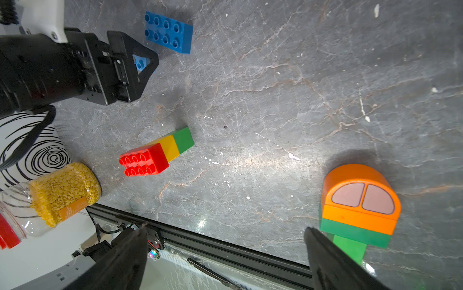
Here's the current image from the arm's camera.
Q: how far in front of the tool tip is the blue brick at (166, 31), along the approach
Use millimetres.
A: 186
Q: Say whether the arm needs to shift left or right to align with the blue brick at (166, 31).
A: left
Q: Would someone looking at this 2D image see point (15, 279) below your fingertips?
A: yes
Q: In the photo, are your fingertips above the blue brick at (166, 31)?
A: no
